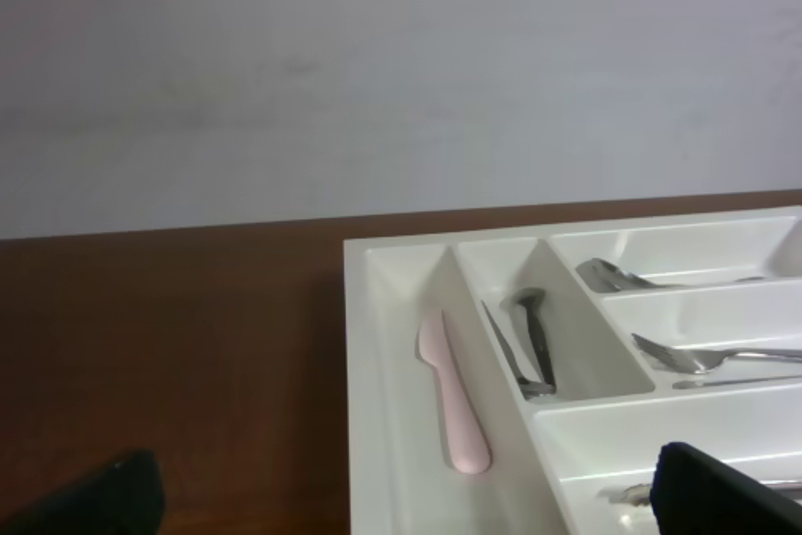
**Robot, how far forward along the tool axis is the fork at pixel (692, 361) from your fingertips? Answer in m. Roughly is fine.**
0.24

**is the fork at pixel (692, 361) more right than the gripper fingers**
Yep.

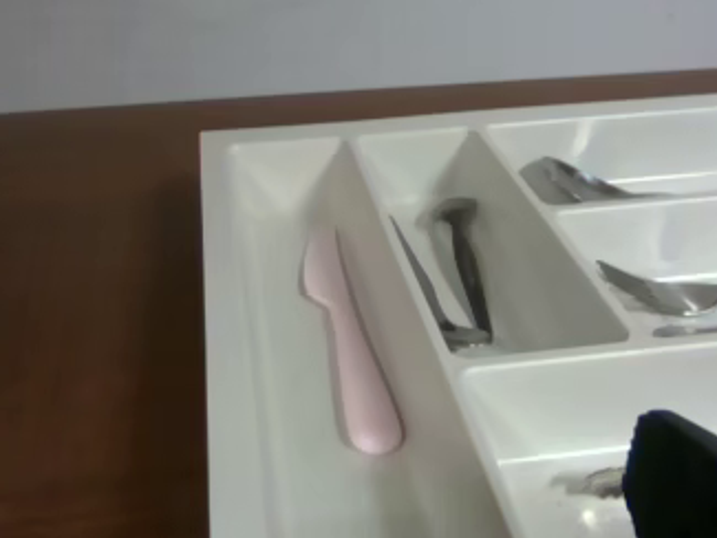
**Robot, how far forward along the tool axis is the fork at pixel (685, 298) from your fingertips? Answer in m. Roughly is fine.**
0.24

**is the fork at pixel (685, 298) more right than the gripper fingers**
Yep.

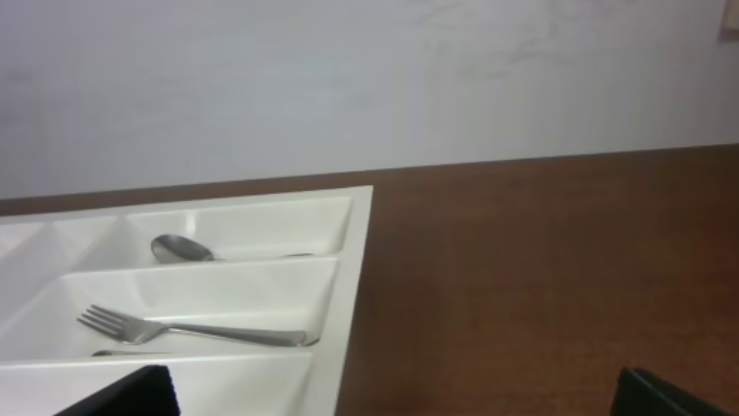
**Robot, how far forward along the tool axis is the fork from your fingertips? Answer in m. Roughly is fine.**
0.23

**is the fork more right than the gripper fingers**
Nope.

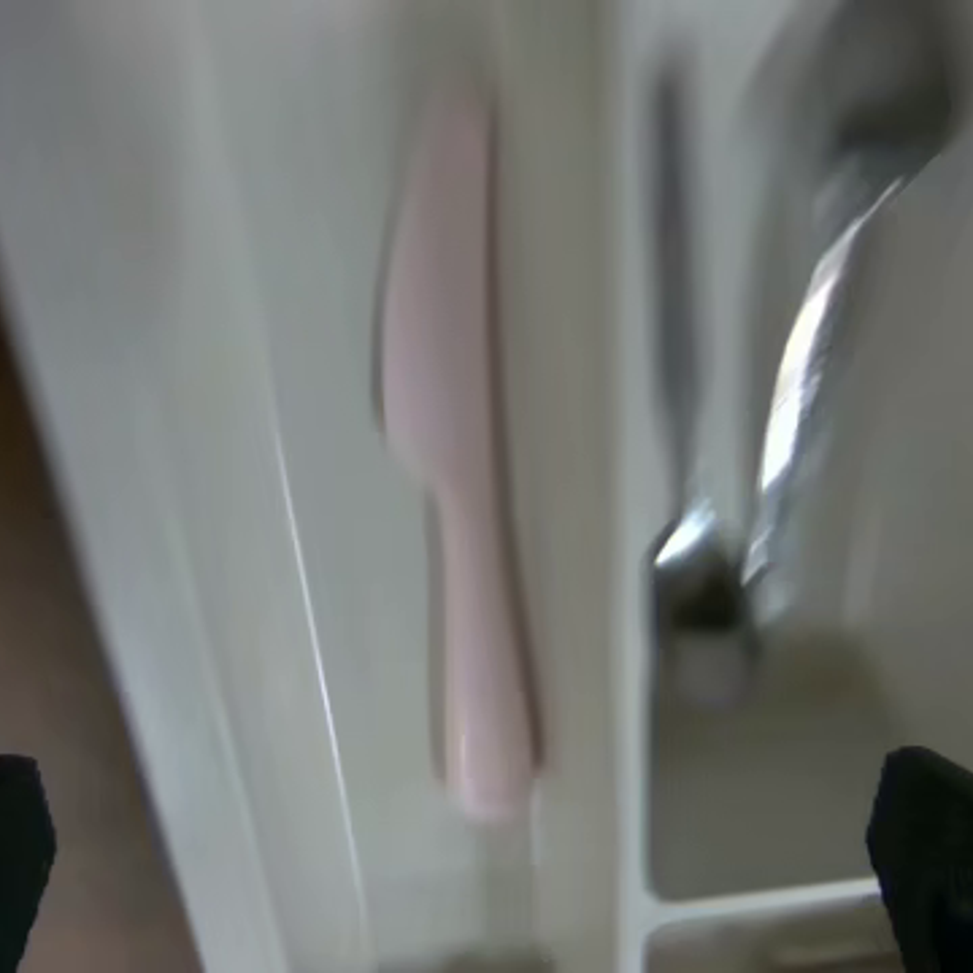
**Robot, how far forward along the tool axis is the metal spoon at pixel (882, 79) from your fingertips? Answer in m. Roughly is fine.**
0.10

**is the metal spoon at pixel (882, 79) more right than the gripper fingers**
Yep.

